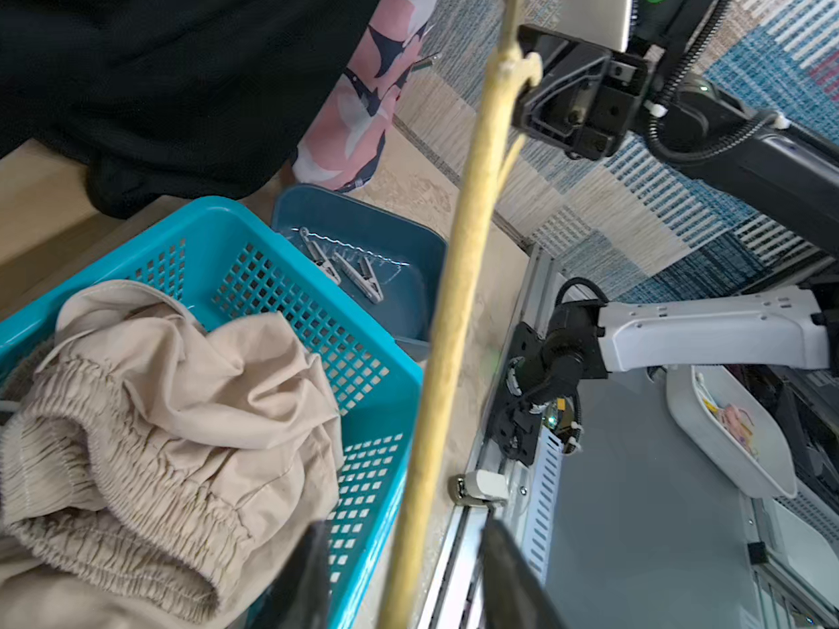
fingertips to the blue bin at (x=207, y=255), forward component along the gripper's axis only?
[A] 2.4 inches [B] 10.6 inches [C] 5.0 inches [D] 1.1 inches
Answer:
B
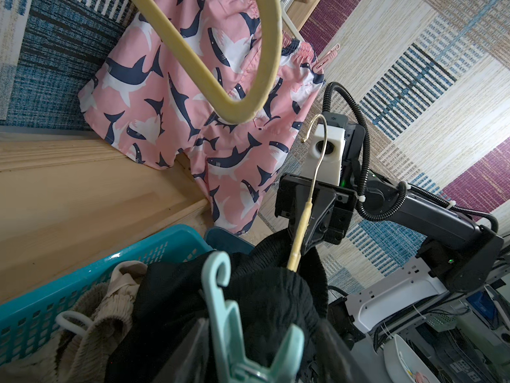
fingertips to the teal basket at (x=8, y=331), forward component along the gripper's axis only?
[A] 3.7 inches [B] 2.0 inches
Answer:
B
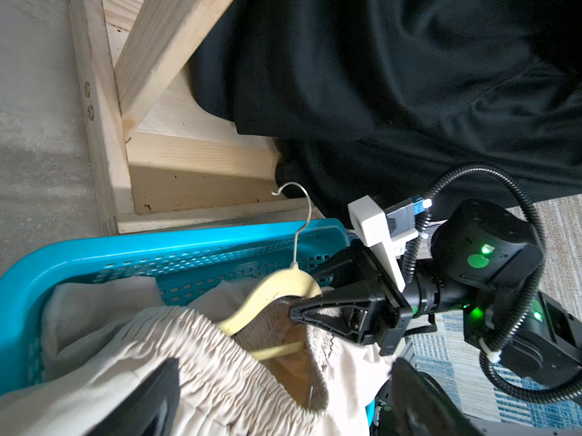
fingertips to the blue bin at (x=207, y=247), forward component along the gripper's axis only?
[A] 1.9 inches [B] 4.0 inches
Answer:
B
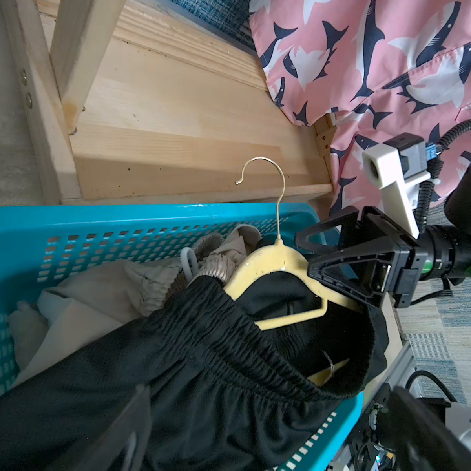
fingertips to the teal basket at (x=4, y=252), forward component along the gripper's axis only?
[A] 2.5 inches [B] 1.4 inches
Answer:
A
